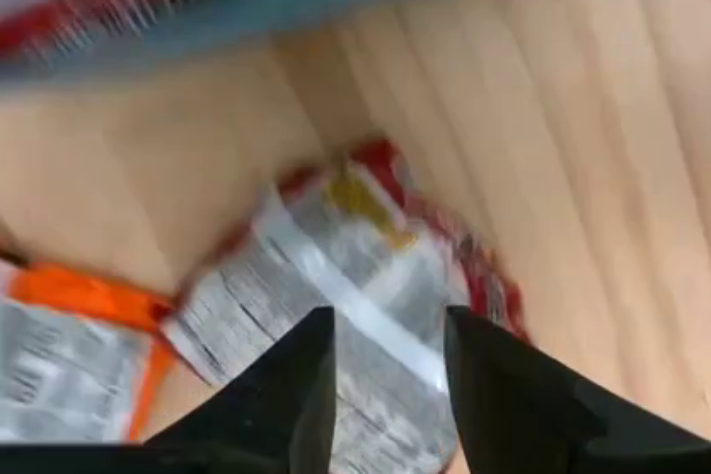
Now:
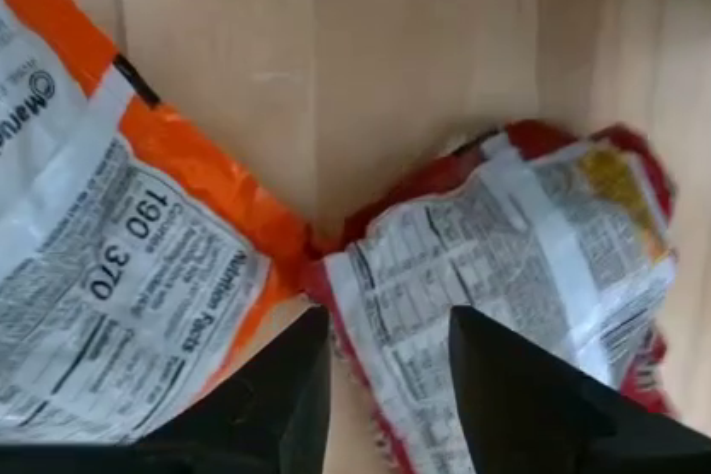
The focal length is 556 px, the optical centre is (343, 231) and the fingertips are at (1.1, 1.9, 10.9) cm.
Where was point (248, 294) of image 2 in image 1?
[137, 365]
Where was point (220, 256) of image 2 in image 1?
[107, 348]
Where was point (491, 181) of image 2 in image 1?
[260, 233]
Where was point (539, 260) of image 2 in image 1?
[303, 281]
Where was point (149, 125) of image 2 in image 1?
[28, 283]
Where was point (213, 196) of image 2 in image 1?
[90, 309]
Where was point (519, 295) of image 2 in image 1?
[300, 308]
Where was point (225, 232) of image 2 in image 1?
[106, 330]
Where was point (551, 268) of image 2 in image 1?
[315, 285]
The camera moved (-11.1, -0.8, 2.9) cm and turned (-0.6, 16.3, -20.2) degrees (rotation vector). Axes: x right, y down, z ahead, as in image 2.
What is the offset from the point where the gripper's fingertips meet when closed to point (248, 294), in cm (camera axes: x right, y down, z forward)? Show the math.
Match in image 1: (137, 365)
Lens distortion: small
With the camera's turn undone = (137, 365) rotated by (0.6, -16.3, 20.2) degrees = (-108, 258)
Disparity in x = -108 - 248 = -356 px
Pixels from centre = -108 - 343 = -451 px
Depth = (focal length * move right - pixels from centre * move ahead) / disparity = (556 * (-11.1) - (-451) * 2.9) / (-356) = (-6171.6 - (-1307.9)) / (-356) = -4863.7 / (-356) = 13.7 cm
Right of the camera = (x - centre x) * depth / focal length = (248 - 343) * 13.7 / 556 = -2.3 cm
Down from the camera = (y - centre y) * depth / focal length = (294 - 231) * 13.7 / 556 = 1.6 cm
From the fingertips = (right, down, depth) - fingertips = (-2.3, 1.6, 13.7) - (1.1, 1.9, 10.9) = (-3.4, -0.3, 2.8) cm
If I closed now, would that point be between the fingertips? no
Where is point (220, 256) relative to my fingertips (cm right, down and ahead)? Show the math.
Match in image 1: (107, 348)
Lens distortion: small
With the camera's turn undone = (107, 348) rotated by (0.6, -16.3, 20.2) degrees = (-141, 227)
Disparity in x = -141 - 220 = -361 px
Pixels from centre = -141 - 343 = -484 px
Depth = (focal length * move right - pixels from centre * move ahead) / disparity = (556 * (-11.1) - (-484) * 2.9) / (-361) = (-6171.6 - (-1403.6)) / (-361) = -4768 / (-361) = 13.2 cm
Right of the camera = (x - centre x) * depth / focal length = (220 - 343) * 13.2 / 556 = -2.9 cm
Down from the camera = (y - centre y) * depth / focal length = (256 - 231) * 13.2 / 556 = 0.6 cm
From the fingertips = (right, down, depth) - fingertips = (-2.9, 0.6, 13.2) - (1.1, 1.9, 10.9) = (-4.0, -1.3, 2.3) cm
If I closed now, would that point be between the fingertips? no
